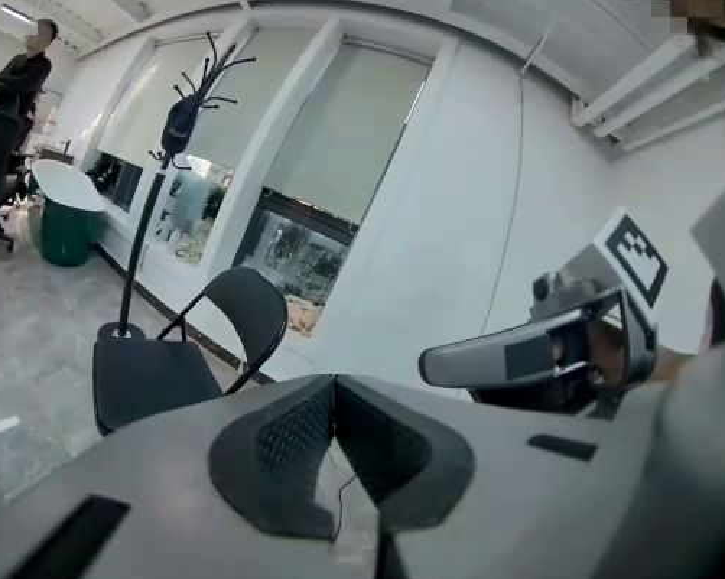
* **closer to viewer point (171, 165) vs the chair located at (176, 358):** chair located at (176, 358)
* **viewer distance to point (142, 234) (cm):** 73.9
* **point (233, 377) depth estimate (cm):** 119.4
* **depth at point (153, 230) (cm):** 134.1
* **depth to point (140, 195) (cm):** 114.8
